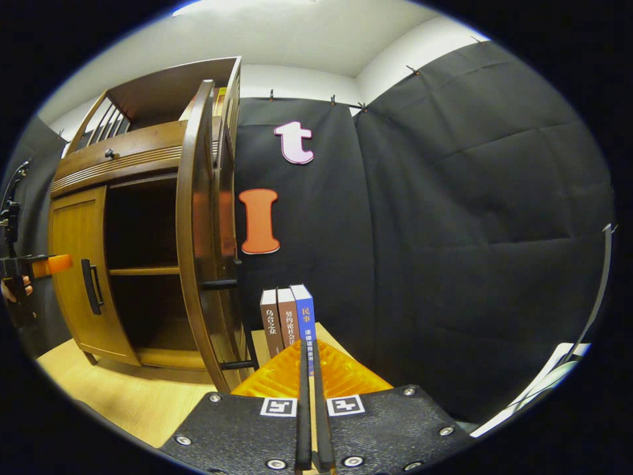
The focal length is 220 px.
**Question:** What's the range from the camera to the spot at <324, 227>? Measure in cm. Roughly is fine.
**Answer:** Around 102 cm.

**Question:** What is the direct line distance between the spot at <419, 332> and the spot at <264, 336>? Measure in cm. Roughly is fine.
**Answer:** They're about 68 cm apart.

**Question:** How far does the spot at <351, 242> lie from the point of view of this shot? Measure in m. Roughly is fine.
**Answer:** 1.05 m, roughly.

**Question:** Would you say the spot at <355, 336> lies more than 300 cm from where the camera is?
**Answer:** nope

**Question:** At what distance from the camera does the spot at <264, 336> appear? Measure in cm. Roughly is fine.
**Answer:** Close to 74 cm.

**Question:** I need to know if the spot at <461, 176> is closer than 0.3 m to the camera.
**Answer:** nope

